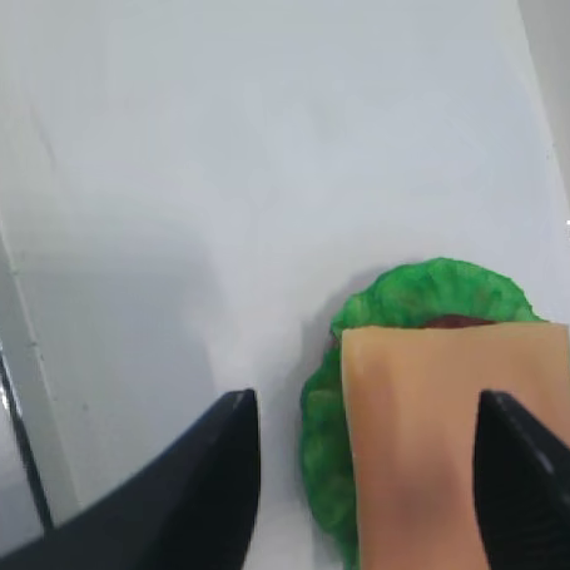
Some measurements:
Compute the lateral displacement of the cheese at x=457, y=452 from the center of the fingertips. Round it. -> 3 centimeters to the right
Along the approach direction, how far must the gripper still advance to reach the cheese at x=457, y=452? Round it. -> 5 centimeters
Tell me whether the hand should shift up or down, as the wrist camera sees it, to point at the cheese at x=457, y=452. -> Down
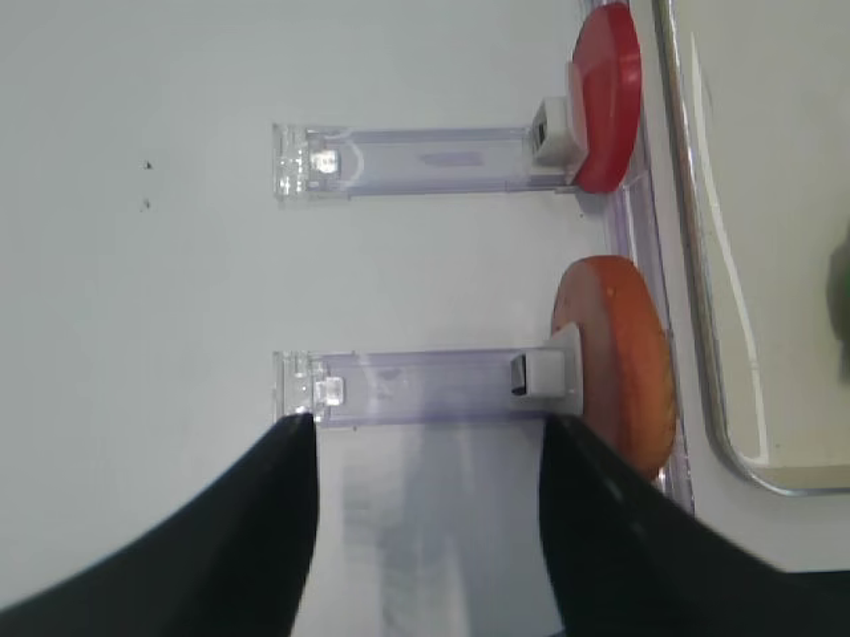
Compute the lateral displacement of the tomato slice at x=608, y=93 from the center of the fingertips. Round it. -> 7 centimeters to the right
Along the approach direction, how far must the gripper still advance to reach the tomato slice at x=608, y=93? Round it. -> 17 centimeters
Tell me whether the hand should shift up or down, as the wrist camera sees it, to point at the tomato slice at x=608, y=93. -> Up
